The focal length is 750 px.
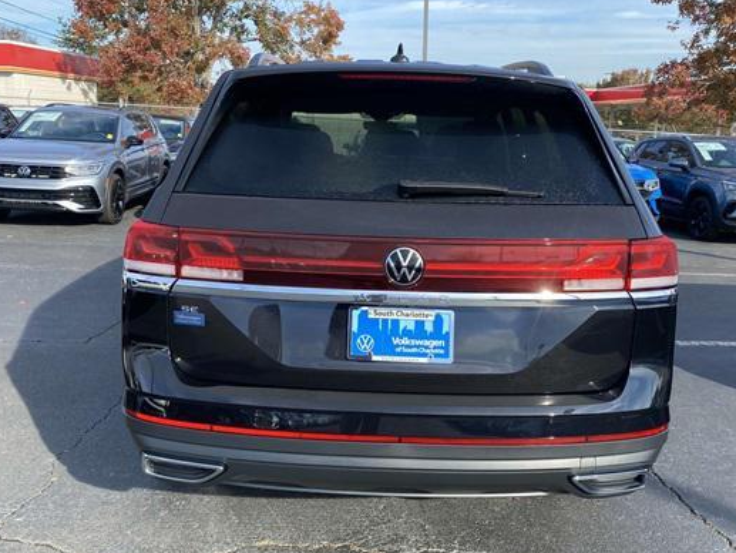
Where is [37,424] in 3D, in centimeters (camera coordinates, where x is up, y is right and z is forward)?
(-81, -183, 413)

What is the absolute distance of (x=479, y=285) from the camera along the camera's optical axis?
7.99ft

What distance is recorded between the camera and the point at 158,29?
2695 cm

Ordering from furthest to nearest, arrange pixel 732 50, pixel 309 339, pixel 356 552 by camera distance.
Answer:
pixel 732 50
pixel 356 552
pixel 309 339

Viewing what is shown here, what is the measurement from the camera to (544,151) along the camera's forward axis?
8.95ft

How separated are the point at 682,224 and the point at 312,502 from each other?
11998mm

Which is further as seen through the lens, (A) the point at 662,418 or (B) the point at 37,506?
(B) the point at 37,506

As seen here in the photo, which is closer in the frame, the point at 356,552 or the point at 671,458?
the point at 356,552

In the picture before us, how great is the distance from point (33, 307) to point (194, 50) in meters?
23.3

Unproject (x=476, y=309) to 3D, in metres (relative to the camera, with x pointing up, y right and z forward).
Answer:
(-0.11, 0.35, 2.44)

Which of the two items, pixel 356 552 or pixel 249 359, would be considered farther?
pixel 356 552

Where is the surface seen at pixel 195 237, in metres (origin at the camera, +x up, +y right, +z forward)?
(0.13, -0.58, 2.51)

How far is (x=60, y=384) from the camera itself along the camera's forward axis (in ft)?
15.6

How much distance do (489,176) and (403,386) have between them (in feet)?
2.64

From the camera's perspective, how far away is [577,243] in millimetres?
2459

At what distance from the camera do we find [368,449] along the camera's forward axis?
247 cm

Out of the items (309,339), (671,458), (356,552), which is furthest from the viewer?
(671,458)

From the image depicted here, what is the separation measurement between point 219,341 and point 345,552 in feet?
3.58

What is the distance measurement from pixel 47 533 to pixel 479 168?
7.45ft

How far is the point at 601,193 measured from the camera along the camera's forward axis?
2616mm

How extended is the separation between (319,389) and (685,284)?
7.29m

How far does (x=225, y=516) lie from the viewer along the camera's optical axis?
3249 millimetres

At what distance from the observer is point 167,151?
1457cm
